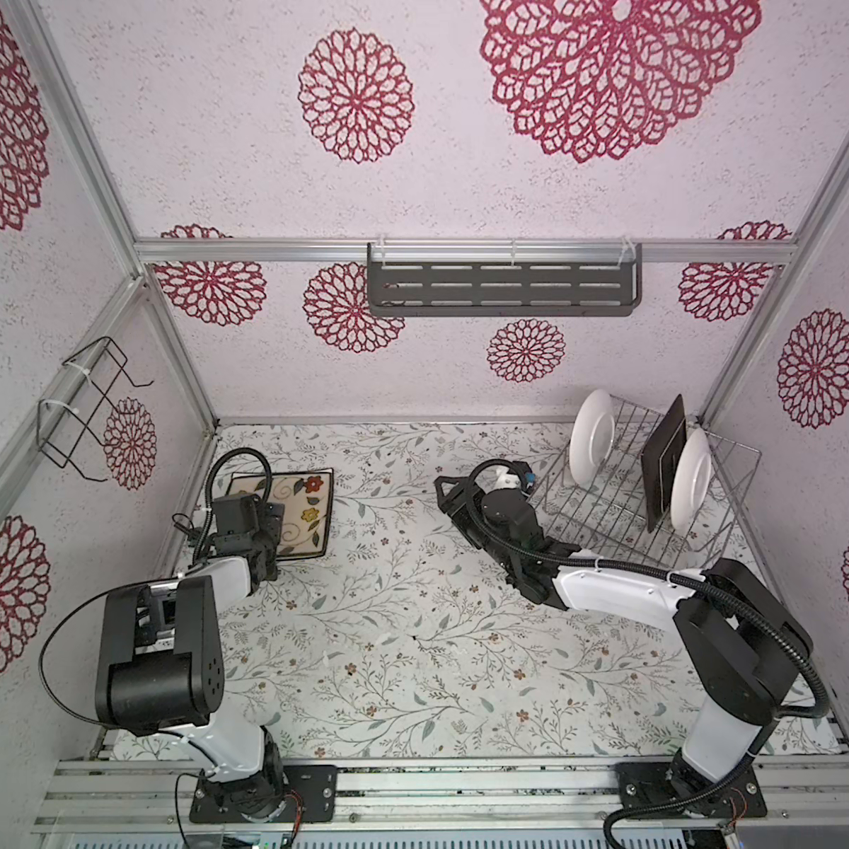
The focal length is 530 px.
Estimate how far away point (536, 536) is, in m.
0.702
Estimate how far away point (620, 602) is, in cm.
58.2
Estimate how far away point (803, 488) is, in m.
0.978
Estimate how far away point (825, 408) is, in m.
0.924
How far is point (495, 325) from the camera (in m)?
1.096
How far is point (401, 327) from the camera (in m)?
1.096
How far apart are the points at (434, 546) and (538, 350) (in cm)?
48.5
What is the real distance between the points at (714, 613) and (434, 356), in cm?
80.8
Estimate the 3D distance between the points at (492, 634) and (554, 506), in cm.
30.9
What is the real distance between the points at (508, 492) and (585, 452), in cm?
38.1
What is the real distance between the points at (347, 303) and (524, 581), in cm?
66.5
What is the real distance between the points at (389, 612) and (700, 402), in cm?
88.2
